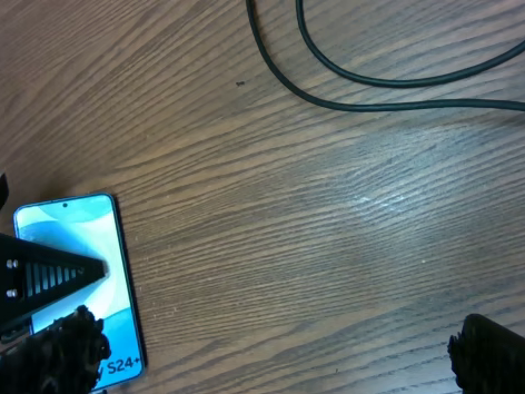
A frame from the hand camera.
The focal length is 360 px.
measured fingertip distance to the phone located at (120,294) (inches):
9.9
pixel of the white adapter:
No white adapter in this image
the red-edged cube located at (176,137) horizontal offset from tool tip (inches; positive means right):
Not in view
